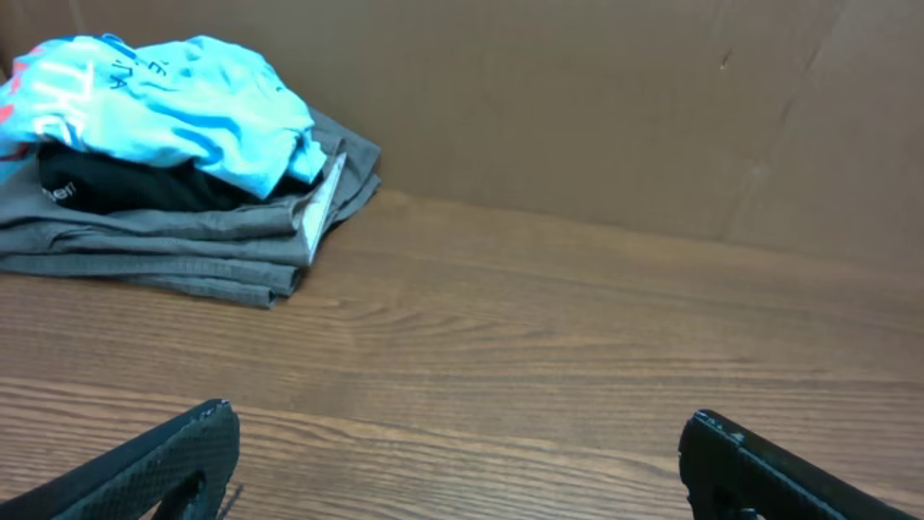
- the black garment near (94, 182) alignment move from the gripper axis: 27.3 centimeters to the left; 2.7 centimeters down
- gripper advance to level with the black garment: 26.2 centimeters
